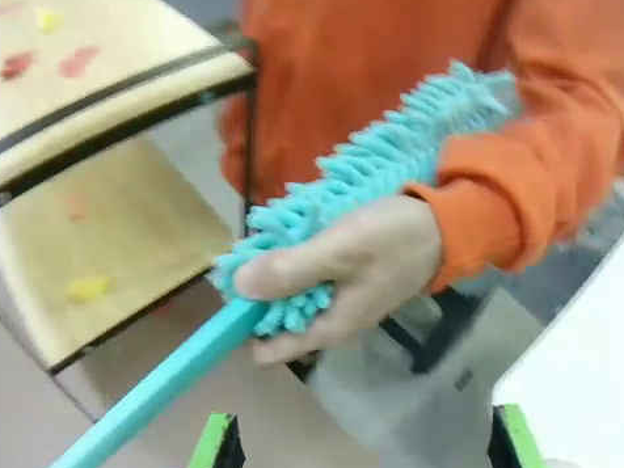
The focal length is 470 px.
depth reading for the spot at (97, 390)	47 cm
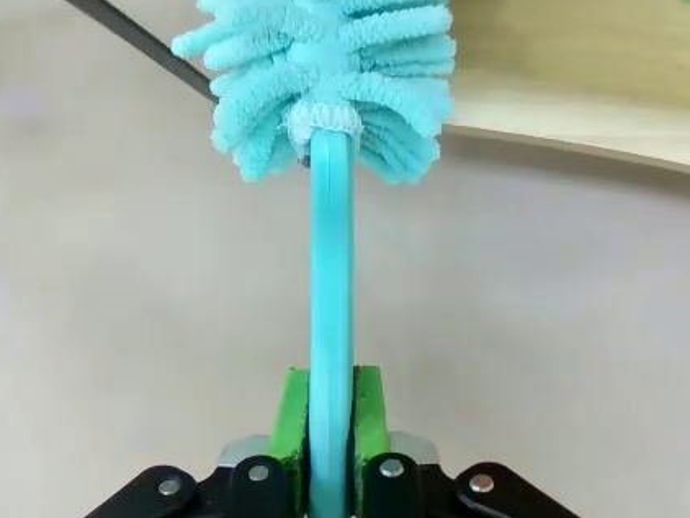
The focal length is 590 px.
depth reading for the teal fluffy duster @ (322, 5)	12 cm
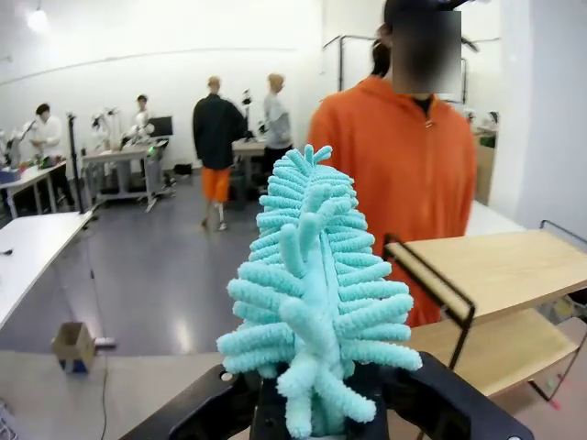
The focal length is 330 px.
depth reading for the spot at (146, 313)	218 cm
